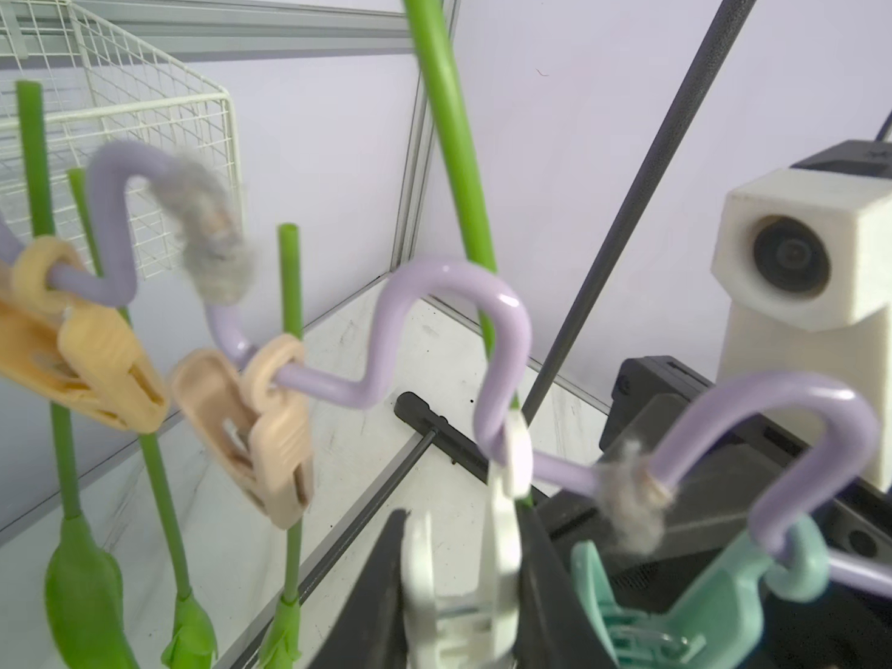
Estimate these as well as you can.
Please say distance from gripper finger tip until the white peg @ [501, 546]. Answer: 2.3 centimetres
